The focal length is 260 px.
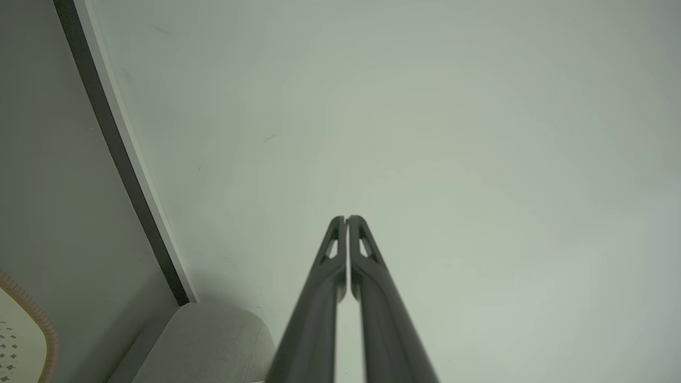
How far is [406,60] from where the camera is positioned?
1.591 feet

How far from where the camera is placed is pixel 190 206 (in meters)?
0.639

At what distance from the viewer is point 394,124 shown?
0.542 metres

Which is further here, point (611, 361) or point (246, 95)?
point (611, 361)

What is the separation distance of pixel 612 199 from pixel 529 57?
430mm

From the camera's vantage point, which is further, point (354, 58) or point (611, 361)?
point (611, 361)

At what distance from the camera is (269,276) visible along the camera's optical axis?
75.2 centimetres

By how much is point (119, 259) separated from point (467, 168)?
0.836 m

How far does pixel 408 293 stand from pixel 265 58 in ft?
2.349

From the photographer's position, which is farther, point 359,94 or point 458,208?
point 458,208

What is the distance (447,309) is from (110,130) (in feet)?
3.310

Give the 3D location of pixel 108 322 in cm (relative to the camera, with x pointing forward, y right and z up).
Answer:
(55.0, -51.8, -26.2)

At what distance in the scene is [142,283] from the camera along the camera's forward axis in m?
0.658

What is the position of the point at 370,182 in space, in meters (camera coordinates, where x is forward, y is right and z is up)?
(0.608, 0.069, 0.051)

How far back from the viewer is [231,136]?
0.555 m

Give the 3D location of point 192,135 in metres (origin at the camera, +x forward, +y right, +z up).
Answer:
(0.553, -0.320, 0.149)

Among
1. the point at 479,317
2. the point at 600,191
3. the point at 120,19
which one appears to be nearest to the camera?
the point at 120,19

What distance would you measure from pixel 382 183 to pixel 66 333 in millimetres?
703

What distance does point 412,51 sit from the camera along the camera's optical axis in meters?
0.477

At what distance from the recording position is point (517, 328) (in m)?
0.848

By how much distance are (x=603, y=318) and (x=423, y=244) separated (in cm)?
70.2

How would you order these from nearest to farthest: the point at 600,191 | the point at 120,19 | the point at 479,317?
the point at 120,19
the point at 600,191
the point at 479,317

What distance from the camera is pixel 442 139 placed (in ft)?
1.829
